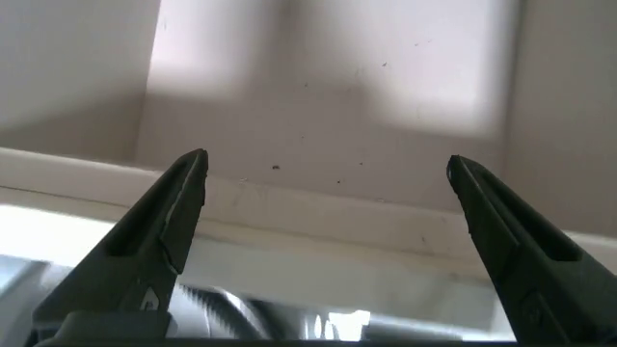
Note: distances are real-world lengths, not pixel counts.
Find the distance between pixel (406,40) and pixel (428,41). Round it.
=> 2 cm.
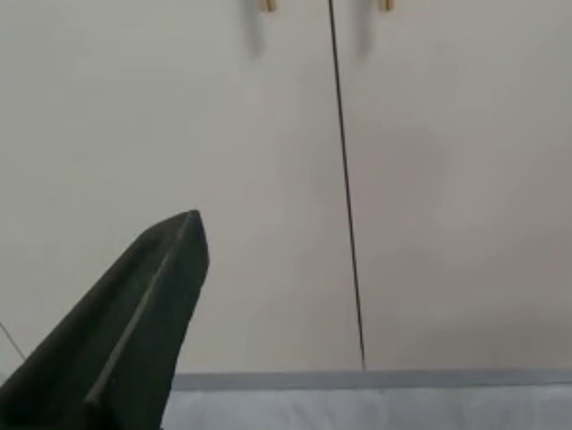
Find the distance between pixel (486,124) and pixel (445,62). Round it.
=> 7 cm.
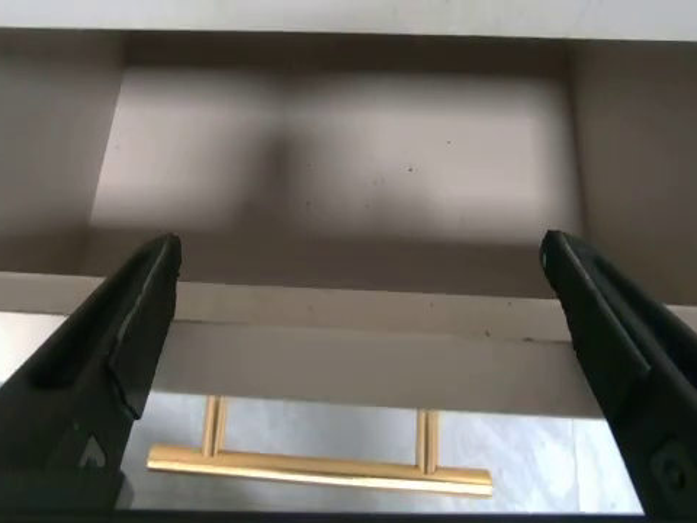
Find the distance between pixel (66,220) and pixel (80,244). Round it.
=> 2 cm.
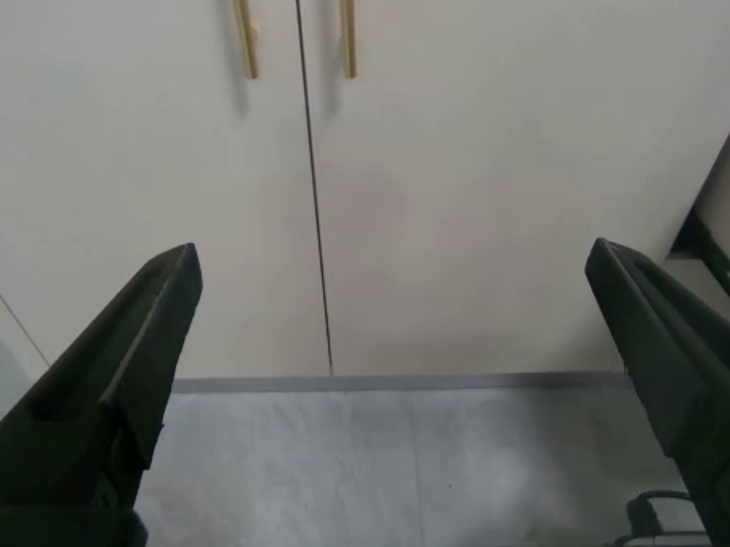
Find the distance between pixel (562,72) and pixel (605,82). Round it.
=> 4 cm.
